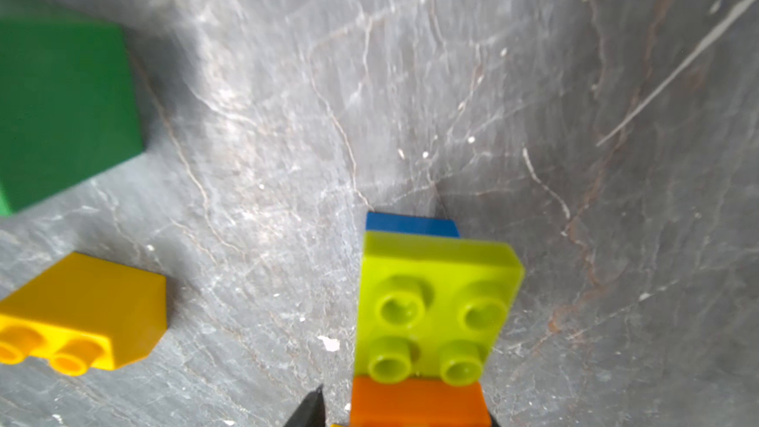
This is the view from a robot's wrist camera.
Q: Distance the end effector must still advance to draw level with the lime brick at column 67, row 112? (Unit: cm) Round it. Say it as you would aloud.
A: One centimetre
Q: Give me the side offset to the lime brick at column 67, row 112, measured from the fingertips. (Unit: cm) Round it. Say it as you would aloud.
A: Eight centimetres to the left
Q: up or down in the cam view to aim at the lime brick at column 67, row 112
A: Up
